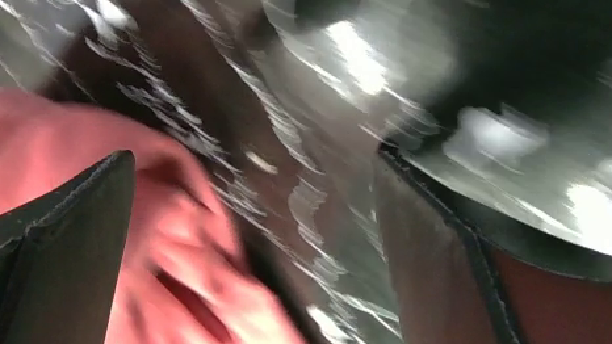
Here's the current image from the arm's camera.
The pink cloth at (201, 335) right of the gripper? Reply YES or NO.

NO

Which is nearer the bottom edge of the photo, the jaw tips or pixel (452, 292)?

pixel (452, 292)

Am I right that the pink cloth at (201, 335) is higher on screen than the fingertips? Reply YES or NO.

NO

